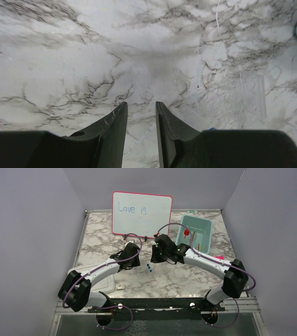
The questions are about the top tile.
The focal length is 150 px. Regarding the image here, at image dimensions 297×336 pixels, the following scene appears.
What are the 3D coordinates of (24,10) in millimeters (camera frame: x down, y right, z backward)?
(-71, -118, -141)

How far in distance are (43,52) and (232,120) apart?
29.3 centimetres

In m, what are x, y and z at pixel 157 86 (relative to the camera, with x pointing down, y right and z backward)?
(0.000, 0.010, -0.203)

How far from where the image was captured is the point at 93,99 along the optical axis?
183 millimetres

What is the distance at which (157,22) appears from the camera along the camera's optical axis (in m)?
0.181

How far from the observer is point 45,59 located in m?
0.157

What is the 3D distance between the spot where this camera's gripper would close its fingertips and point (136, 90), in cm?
5.0

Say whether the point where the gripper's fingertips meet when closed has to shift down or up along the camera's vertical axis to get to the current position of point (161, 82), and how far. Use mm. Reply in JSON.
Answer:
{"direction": "up", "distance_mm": 23}

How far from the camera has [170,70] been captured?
0.665 ft

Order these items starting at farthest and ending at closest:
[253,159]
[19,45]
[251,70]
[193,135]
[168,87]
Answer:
[251,70]
[168,87]
[19,45]
[193,135]
[253,159]

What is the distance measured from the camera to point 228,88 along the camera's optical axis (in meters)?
0.241

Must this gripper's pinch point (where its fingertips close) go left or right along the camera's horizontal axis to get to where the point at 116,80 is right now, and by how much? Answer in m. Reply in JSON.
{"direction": "left", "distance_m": 0.034}

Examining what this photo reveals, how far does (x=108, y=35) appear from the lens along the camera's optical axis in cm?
16.9

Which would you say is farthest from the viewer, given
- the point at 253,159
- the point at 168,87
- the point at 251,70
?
the point at 251,70

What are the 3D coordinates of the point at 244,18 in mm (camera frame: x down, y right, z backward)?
(-96, 136, -215)

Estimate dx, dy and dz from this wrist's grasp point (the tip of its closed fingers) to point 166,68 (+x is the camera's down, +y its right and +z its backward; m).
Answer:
(-0.042, 0.029, -0.051)

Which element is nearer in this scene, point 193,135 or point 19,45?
point 193,135

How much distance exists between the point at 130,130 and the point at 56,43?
5.42 inches

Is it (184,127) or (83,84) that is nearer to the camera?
(184,127)

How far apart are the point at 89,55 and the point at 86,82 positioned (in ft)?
0.104

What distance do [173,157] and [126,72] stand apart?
0.465 feet

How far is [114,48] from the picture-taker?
6.87 inches

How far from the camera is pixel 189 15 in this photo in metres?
0.190

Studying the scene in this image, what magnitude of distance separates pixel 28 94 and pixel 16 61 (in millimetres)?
36

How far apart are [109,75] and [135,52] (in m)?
0.041

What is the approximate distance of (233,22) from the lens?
21.1cm
